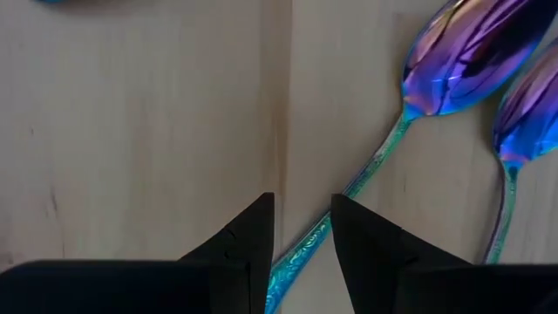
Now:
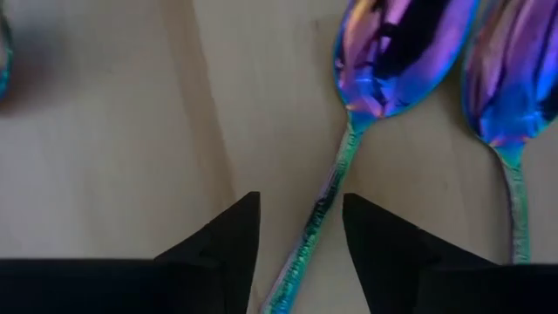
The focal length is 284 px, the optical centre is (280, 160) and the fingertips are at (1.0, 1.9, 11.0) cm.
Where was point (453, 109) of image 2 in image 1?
[484, 121]
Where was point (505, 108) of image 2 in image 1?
[528, 130]
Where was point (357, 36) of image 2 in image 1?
[447, 35]
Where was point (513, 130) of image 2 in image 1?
[523, 150]
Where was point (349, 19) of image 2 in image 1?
[443, 17]
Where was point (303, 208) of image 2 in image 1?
[333, 188]
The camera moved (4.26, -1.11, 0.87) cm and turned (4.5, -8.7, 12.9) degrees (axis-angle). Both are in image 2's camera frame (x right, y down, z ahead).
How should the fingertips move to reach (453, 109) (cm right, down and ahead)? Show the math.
Same point in image 1: (484, 121)
Lens distortion: small
With the camera's turn undone = (484, 121) rotated by (-4.5, 8.7, -12.9) degrees = (540, 85)
Disparity in x = 540 - 453 = 87 px
Pixels from centre = 540 - 280 = 260 px
Depth = (focal length * move right - pixels from centre * move ahead) / disparity = (284 * 4.26 - 260 * 0.87) / 87 = (1209.84 - 226.2) / 87 = 983.64 / 87 = 11.3 cm
Right of the camera = (x - centre x) * depth / focal length = (453 - 280) * 11.3 / 284 = 6.9 cm
Down from the camera = (y - centre y) * depth / focal length = (109 - 160) * 11.3 / 284 = -2.0 cm
Offset = (right, down, depth) - fingertips = (6.9, -2.0, 11.3) - (1.0, 1.9, 11.0) = (5.9, -3.9, 0.3) cm
Between the fingers? no
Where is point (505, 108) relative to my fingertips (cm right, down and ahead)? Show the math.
Same point in image 1: (528, 130)
Lens distortion: small
With the camera's turn undone = (528, 130) rotated by (-4.5, 8.7, -12.9) degrees = (598, 81)
Disparity in x = 598 - 505 = 93 px
Pixels from centre = 598 - 280 = 318 px
Depth = (focal length * move right - pixels from centre * move ahead) / disparity = (284 * 4.26 - 318 * 0.87) / 93 = (1209.84 - 276.66) / 93 = 933.18 / 93 = 10.0 cm
Right of the camera = (x - centre x) * depth / focal length = (505 - 280) * 10.0 / 284 = 7.9 cm
Down from the camera = (y - centre y) * depth / focal length = (108 - 160) * 10.0 / 284 = -1.8 cm
Offset = (right, down, depth) - fingertips = (7.9, -1.8, 10.0) - (1.0, 1.9, 11.0) = (6.9, -3.7, -1.0) cm
Between the fingers? no
